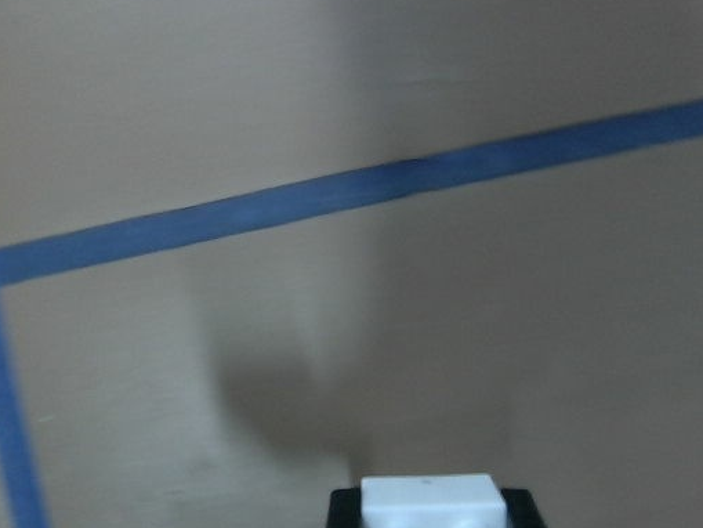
1. Find the distance between pixel (160, 495) and the camera. Report lengths in cm. Roughly is fine. Leave out the unit.
18
2. Find the distance between pixel (381, 248) and pixel (145, 474). Report lengths in cm. Roughly is fine. Leave out the unit.
9
3. How far into the scene is pixel (365, 0), counting from the camera? Report lengths in cm. Roughly is fine. Leave out the unit.
17
